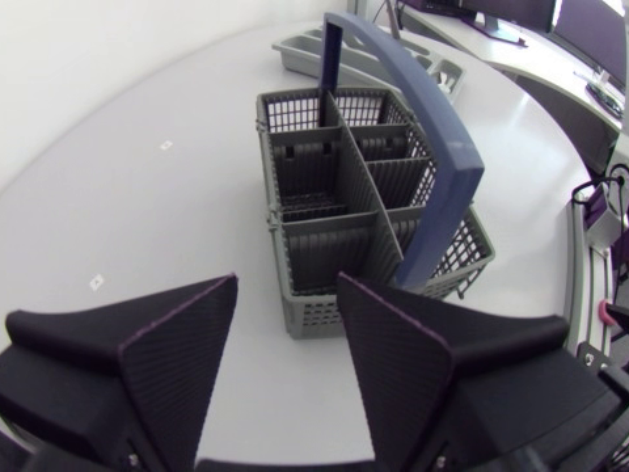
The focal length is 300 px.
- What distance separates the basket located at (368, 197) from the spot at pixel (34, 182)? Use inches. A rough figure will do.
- About 22 inches, straight-line.
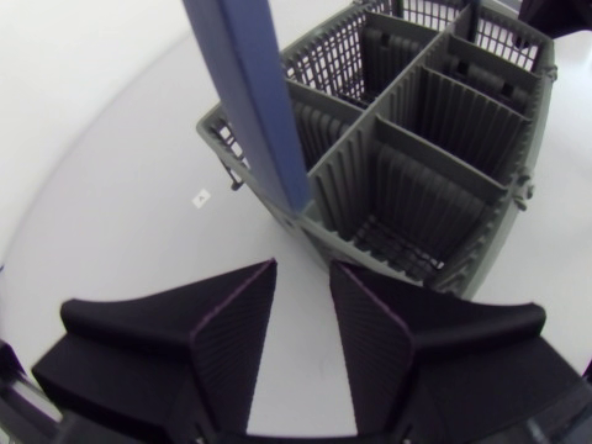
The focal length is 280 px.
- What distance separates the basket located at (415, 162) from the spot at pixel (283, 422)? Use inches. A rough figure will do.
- About 8 inches, straight-line.
